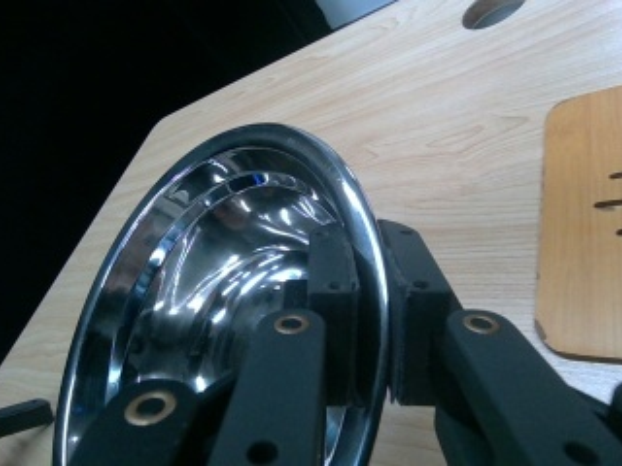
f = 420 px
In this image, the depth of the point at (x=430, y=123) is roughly 282 millimeters.
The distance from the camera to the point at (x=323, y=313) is 79 millimeters.
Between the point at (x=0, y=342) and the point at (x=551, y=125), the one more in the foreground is the point at (x=551, y=125).
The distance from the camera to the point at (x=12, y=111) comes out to 1059 millimeters.
